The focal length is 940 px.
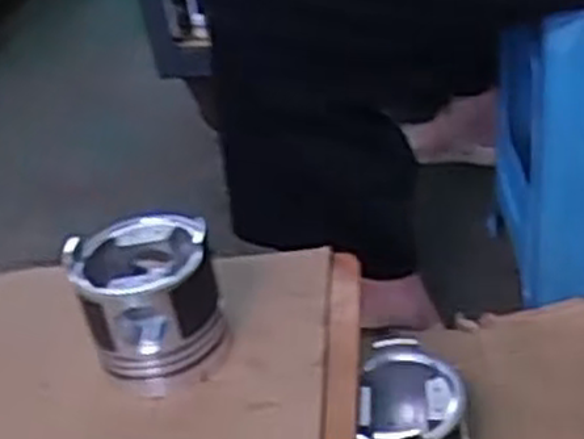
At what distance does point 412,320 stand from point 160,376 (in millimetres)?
396

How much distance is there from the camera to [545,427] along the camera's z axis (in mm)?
784

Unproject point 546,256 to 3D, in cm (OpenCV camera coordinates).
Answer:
(28.5, 4.2, 102.6)

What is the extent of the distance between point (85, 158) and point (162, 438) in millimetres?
887

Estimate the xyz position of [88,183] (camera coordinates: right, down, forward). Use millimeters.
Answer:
(-306, -59, 1490)

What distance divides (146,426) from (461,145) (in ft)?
2.949

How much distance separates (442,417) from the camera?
0.685 metres

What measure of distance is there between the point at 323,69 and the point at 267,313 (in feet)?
0.887

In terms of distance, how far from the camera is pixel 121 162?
149.5 cm

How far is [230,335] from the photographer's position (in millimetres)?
749

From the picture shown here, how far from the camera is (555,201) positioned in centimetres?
99.3

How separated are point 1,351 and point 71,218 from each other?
728mm

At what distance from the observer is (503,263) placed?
1.320m

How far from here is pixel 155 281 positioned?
0.686 metres

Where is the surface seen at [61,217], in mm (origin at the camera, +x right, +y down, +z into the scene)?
(-347, -7, 1497)

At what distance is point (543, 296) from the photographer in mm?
1049

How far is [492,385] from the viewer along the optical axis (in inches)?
32.12
